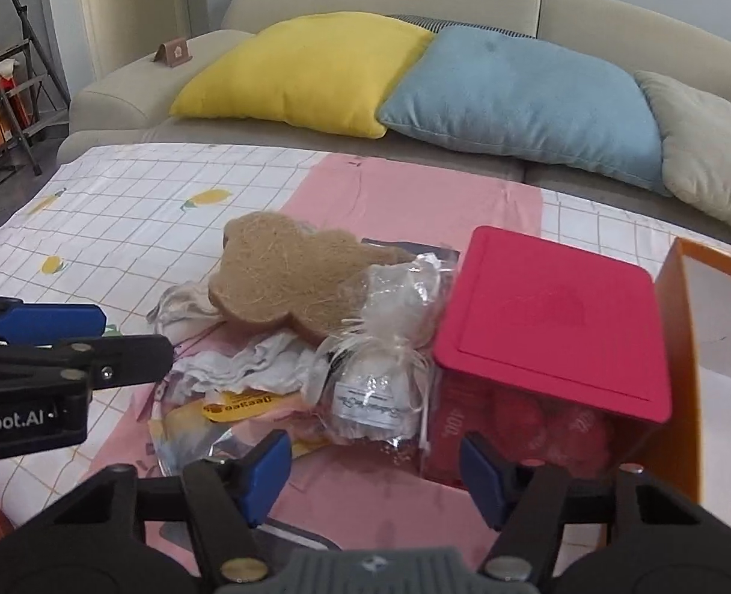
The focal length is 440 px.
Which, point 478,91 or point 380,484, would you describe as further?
point 478,91

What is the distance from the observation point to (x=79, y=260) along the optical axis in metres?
0.468

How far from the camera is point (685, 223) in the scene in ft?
1.749

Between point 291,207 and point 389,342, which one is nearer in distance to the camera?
point 389,342

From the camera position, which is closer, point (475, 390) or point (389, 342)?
point (475, 390)

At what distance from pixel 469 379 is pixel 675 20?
1.379 meters

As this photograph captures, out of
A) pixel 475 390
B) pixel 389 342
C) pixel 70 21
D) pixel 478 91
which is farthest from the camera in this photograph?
pixel 70 21

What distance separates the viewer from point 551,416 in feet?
0.678

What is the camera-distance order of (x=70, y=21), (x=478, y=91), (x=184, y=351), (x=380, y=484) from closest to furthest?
(x=380, y=484) < (x=184, y=351) < (x=478, y=91) < (x=70, y=21)

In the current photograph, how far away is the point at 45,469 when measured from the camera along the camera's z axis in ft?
0.881

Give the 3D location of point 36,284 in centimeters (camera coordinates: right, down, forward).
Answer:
(-39.7, -2.4, 44.1)

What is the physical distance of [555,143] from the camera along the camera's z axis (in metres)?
0.561

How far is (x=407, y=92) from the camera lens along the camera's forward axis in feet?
2.015

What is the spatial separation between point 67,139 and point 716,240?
1.345 meters

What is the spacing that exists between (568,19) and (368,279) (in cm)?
118.6

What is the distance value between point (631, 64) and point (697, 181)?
0.725 m

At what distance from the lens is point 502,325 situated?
0.212 m

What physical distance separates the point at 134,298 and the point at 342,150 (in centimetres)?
37.8

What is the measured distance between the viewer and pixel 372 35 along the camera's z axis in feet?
2.420

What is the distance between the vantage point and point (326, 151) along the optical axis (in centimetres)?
65.3

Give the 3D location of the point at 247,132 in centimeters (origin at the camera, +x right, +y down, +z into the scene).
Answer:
(-20.0, -28.1, 71.6)

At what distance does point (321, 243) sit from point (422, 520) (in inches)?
7.47

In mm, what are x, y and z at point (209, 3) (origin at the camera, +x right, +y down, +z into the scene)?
(-630, -1197, 1465)
